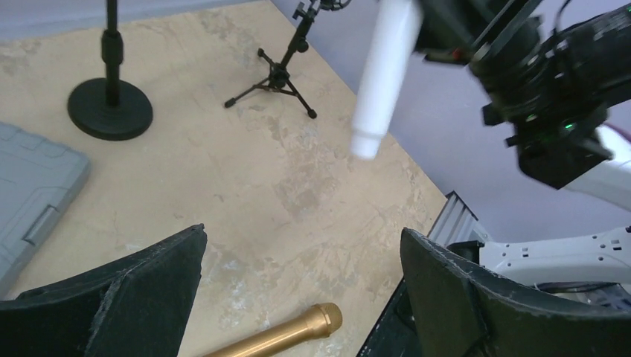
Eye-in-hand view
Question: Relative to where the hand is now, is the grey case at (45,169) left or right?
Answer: left

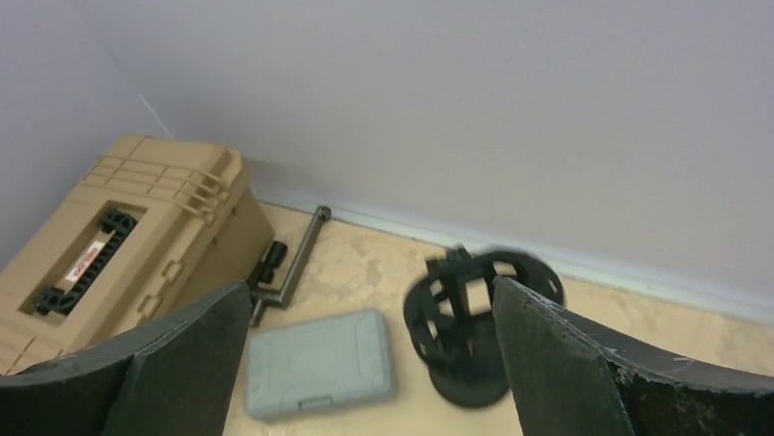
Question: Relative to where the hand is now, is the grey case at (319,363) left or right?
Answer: left

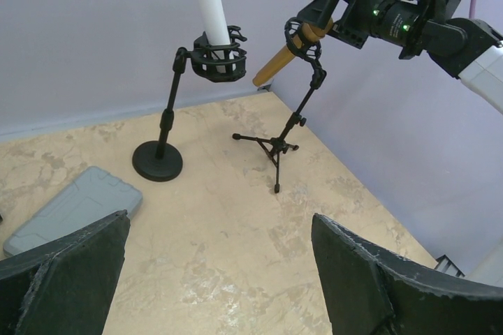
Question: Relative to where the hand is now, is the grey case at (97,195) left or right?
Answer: left

